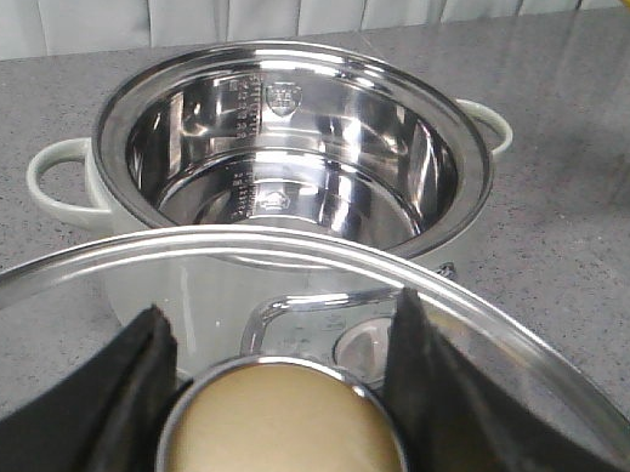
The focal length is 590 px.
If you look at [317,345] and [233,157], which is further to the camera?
[233,157]

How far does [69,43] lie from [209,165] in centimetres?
33.3

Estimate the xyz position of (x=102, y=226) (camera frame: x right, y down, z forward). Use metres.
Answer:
(-0.113, -0.005, 0.315)

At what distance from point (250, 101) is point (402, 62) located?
14.07 inches

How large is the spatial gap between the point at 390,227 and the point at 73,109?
0.35 meters

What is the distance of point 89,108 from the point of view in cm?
59.4

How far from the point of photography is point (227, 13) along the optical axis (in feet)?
2.35

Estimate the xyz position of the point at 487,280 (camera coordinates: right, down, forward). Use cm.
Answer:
(13.5, 3.5, 47.5)

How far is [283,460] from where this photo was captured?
0.09m

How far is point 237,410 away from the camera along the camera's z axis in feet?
0.32

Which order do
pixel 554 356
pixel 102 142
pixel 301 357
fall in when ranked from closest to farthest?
pixel 301 357 → pixel 554 356 → pixel 102 142

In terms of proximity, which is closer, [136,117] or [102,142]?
[102,142]

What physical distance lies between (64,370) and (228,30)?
0.50 metres

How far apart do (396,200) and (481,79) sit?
14.43 inches

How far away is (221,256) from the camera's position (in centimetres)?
21.0

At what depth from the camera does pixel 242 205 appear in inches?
18.30

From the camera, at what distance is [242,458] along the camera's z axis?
92 mm

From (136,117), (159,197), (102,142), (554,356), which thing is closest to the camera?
(554,356)

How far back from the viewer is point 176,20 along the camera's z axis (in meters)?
0.69

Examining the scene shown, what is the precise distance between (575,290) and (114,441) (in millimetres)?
457

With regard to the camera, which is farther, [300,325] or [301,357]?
[300,325]

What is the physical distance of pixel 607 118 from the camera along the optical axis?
0.69 metres

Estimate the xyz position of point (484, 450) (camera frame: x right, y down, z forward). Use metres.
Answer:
(0.022, 0.028, 0.080)
